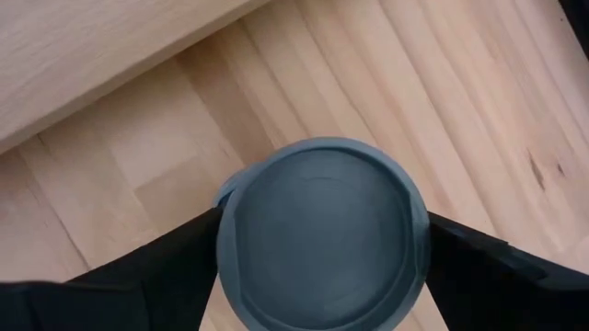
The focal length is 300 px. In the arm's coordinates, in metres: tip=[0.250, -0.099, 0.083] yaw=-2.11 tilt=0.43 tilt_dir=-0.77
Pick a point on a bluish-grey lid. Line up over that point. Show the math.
Bluish-grey lid: pixel (324, 240)
Going straight down, the gripper lands at: (321, 218)
Gap right in the picture ≈ -0.001 m
Gap up in the picture ≈ -0.005 m
Picture right, in the arm's axes = (cos(yaw), sin(yaw)) = (cos(-2.11), sin(-2.11)) = (-0.513, -0.858)
Picture up, in the arm's axes = (-sin(yaw), cos(yaw)) = (0.858, -0.513)
Move = gap right × picture right + gap up × picture up = -0.001 × (-0.513, -0.858) + (-0.005) × (0.858, -0.513) = (-0.004, 0.003) m
Goal = tip + move = (0.250, -0.099) + (-0.004, 0.003) = (0.246, -0.096) m
Distance to move = √((-0.004)² + 0.003²) = 0.005 m
Already lined up (within 0.02 m)? 0.005 < 0.02, so yes
